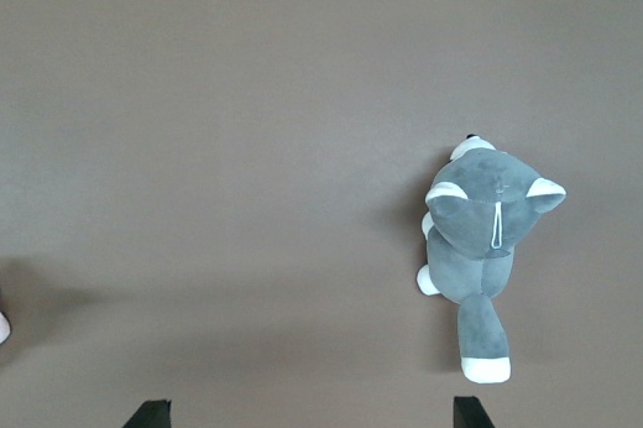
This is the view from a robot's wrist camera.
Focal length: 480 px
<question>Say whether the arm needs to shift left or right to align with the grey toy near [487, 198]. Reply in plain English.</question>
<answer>The grey toy near [487, 198] is positioned to the gripper's right.</answer>
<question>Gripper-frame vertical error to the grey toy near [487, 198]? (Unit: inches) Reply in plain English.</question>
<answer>The up/down offset of the grey toy near [487, 198] from the tool axis, in the gripper's own frame, is 2.2 inches up.</answer>
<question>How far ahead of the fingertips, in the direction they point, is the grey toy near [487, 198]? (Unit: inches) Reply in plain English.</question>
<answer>The remaining forward travel before the fingers are even with the grey toy near [487, 198] is 12.3 inches.</answer>
